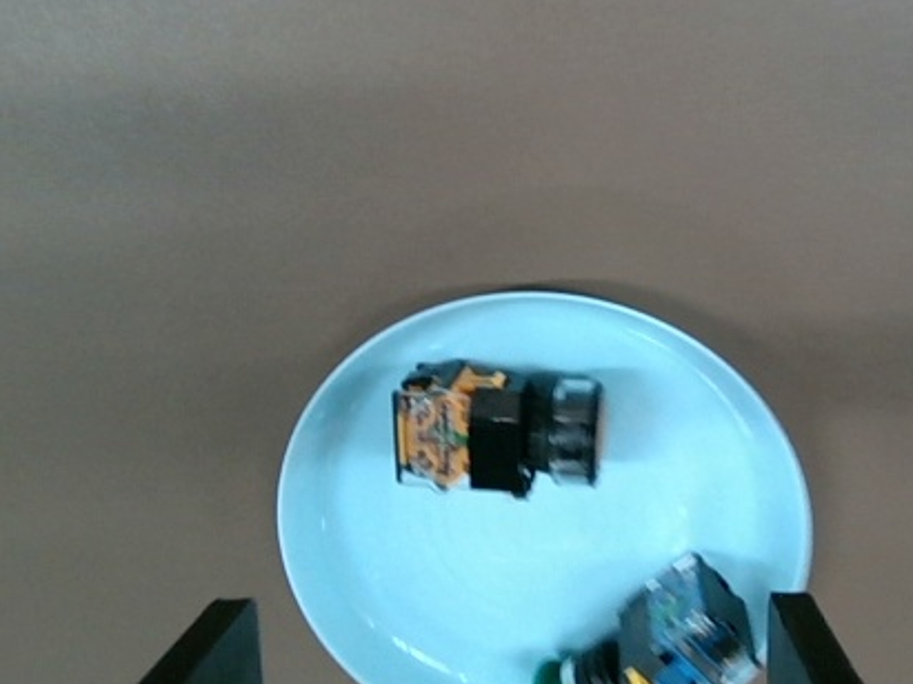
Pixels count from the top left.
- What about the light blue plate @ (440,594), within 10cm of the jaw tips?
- no
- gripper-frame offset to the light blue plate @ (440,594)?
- 4.0cm to the left, 6.8cm down, 15.5cm forward
